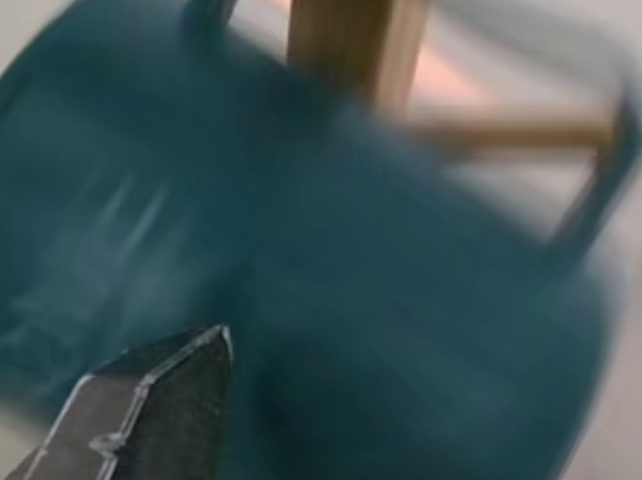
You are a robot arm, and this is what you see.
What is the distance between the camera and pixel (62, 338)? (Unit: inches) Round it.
5
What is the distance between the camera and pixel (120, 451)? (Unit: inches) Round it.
3
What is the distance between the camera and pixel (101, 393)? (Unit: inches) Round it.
3
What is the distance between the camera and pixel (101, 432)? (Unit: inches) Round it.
3
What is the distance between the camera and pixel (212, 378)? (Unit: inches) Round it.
4
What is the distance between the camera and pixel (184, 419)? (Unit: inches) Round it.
3
